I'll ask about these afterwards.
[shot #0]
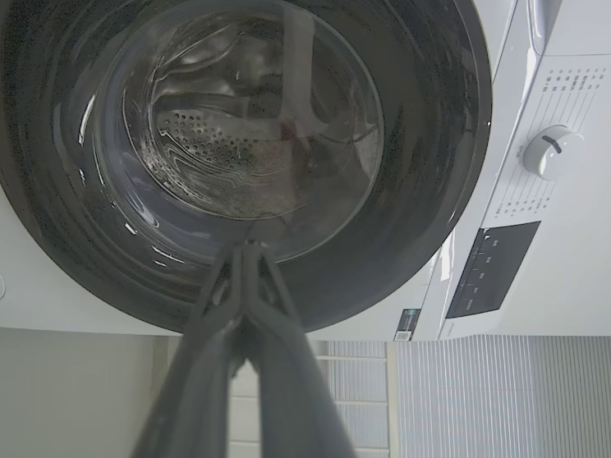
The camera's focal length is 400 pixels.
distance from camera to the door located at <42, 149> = 39.3 centimetres.
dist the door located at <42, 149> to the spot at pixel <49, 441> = 83.6 centimetres.
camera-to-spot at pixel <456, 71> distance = 38.4 centimetres.
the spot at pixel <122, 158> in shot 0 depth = 46.7 centimetres.
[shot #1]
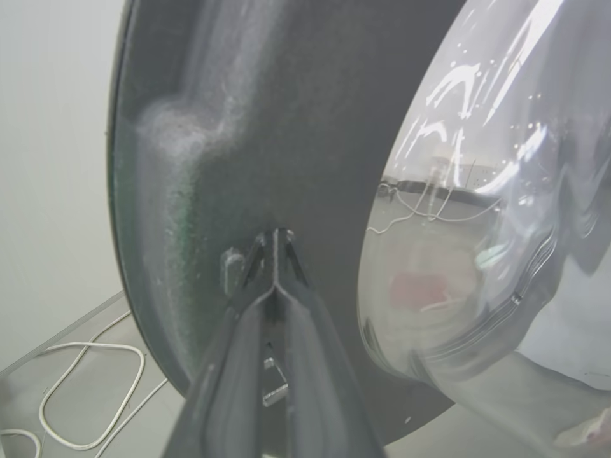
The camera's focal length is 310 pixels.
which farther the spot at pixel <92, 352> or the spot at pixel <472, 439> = The spot at pixel <92, 352>.
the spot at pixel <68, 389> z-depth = 71.3 centimetres.
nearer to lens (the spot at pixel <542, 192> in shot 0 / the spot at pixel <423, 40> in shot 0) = The spot at pixel <423, 40> in shot 0.
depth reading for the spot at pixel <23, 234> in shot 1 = 65.8 centimetres.
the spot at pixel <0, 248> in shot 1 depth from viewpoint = 63.2 centimetres.
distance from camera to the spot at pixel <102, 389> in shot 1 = 70.7 centimetres.
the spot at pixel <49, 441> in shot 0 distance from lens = 87.9 centimetres.
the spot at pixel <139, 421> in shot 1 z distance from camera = 63.2 centimetres.
